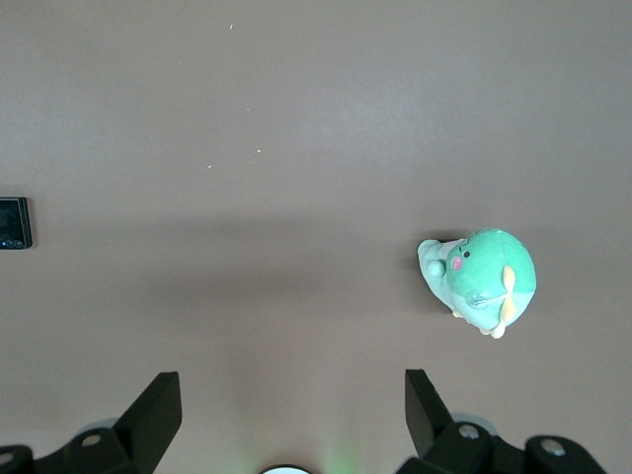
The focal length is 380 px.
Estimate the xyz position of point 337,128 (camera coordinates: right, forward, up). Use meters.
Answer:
(0.028, 0.577, 0.166)

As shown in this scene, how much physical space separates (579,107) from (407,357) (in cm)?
47.2

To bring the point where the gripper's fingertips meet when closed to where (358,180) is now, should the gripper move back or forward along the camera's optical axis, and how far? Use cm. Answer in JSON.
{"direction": "forward", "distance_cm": 42.8}

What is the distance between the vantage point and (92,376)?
0.669 metres

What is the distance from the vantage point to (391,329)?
0.640 m

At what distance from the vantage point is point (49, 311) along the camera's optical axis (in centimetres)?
64.6

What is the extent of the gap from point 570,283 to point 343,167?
416mm

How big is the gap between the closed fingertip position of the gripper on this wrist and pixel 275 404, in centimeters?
56.4

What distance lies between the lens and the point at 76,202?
23.90 inches

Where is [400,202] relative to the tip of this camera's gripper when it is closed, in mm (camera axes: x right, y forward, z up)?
(139, 433, 115)

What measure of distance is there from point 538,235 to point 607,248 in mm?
114

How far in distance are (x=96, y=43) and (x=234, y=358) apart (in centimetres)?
53.7

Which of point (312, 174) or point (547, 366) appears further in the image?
point (547, 366)

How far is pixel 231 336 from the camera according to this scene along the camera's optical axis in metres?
0.648

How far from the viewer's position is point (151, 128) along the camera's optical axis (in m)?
0.581

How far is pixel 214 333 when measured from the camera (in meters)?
0.647

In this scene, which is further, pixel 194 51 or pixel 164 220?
pixel 164 220

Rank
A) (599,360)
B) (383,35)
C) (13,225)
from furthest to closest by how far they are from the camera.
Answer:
(599,360)
(13,225)
(383,35)

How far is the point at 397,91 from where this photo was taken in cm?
56.4

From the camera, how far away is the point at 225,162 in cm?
59.0

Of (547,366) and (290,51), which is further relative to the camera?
(547,366)

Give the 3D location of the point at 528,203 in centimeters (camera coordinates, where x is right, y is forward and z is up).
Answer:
(32.9, 59.3, 5.4)

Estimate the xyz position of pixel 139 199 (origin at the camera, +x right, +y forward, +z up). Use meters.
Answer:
(-0.284, 0.604, 0.061)

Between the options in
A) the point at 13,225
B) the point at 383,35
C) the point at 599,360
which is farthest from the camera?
the point at 599,360

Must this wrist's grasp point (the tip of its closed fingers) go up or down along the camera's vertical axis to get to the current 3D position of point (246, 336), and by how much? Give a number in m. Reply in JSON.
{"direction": "down", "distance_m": 0.106}

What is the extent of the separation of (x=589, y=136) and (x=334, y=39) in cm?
40.9

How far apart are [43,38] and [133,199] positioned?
264 millimetres
